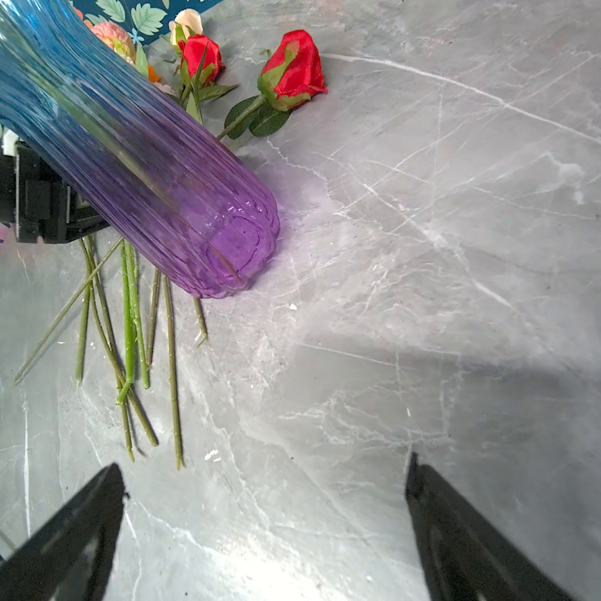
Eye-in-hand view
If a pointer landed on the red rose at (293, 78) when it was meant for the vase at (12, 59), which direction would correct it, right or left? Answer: Left.
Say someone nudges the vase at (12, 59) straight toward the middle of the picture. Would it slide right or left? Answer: Right.
